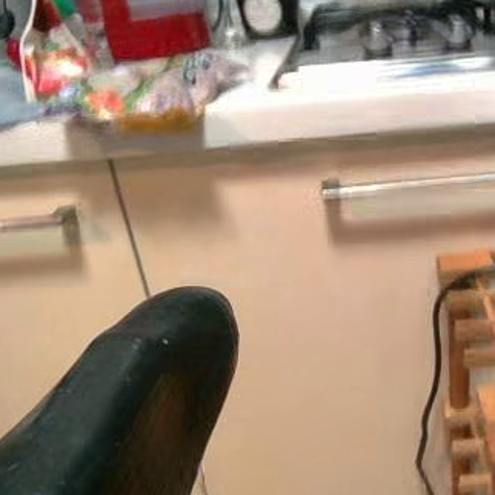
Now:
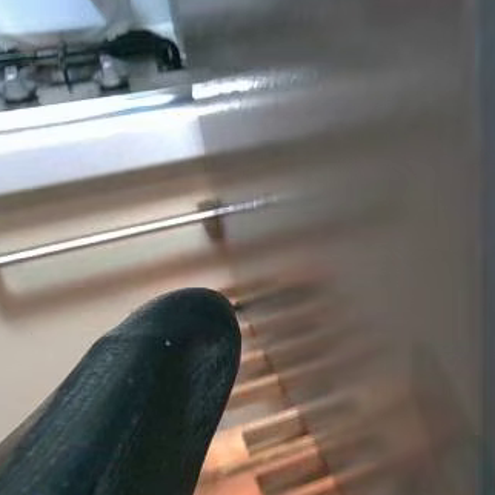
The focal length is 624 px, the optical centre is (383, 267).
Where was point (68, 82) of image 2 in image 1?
[411, 38]
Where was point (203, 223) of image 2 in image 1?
out of view
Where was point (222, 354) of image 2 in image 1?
on the gripper
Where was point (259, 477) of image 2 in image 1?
out of view
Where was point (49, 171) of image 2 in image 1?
[399, 118]
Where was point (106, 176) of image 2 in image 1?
[444, 127]
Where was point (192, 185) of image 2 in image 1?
out of view
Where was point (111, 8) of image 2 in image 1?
out of view
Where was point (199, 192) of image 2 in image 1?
out of view
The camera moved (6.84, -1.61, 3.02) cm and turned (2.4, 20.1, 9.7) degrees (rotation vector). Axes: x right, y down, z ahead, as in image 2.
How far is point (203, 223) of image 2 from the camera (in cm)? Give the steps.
Same point in image 1: out of view, so can't triangulate
Estimated depth ≈ 55.1 cm
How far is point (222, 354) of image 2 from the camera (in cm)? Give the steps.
Same point in image 1: it moves with the camera, so can't triangulate
Estimated depth ≈ 9.3 cm
